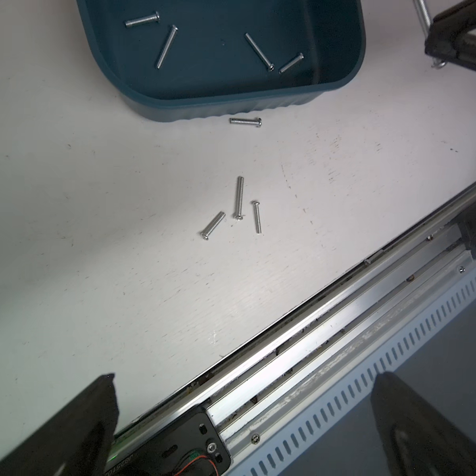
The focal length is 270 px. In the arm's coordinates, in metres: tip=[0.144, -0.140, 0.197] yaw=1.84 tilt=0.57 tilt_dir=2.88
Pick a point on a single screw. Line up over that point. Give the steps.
Single screw: at (245, 121)
Where the gripper would land: (192, 290)
Offset right in the image ≈ 0.056 m
Offset up in the image ≈ 0.168 m
Image right, in the arm's axes = (cos(yaw), sin(yaw)) = (cos(1.84), sin(1.84)) = (-0.266, 0.964)
Image up, in the arm's axes = (-sin(yaw), cos(yaw)) = (-0.964, -0.266)
Move = offset right × image right + offset up × image up = 0.056 × (-0.266, 0.964) + 0.168 × (-0.964, -0.266) = (-0.177, 0.009) m
Target = tip + move = (0.144, -0.140) + (-0.177, 0.009) = (-0.033, -0.131) m
Distance to move = √((-0.177)² + 0.009²) = 0.177 m
Lined up before the move (within 0.02 m)? 0.177 ≥ 0.02, so no
